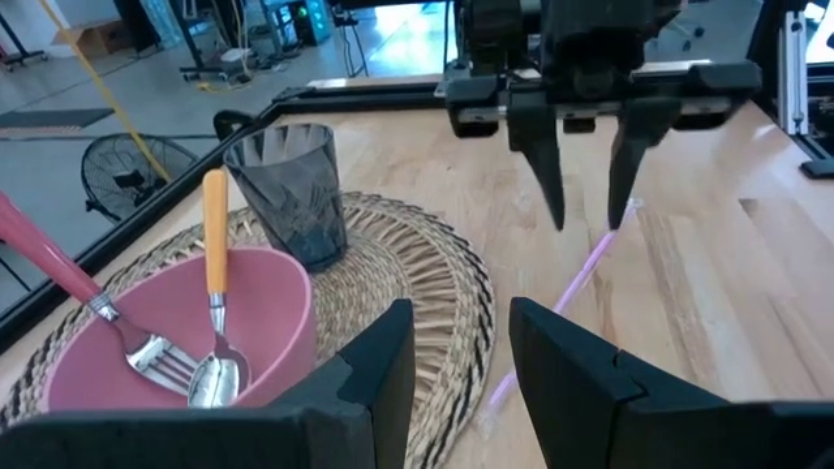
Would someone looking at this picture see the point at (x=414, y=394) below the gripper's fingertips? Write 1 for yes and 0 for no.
1
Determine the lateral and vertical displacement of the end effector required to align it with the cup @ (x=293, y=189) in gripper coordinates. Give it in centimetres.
left 11.0 centimetres, down 2.2 centimetres
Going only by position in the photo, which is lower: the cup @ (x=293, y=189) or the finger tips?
the finger tips
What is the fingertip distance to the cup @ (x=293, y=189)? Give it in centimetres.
~25.3 centimetres
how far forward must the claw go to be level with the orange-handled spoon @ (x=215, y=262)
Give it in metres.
~0.172 metres
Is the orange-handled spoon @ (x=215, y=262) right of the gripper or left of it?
left
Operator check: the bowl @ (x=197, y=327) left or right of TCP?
left
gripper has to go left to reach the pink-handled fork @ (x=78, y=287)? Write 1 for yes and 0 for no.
1
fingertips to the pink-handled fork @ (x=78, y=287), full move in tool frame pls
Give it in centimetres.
left 22.4 centimetres, down 6.3 centimetres, forward 13.8 centimetres
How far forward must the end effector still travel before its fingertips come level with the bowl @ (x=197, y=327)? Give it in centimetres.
~16.9 centimetres
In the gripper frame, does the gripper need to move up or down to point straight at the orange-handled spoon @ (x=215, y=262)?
down
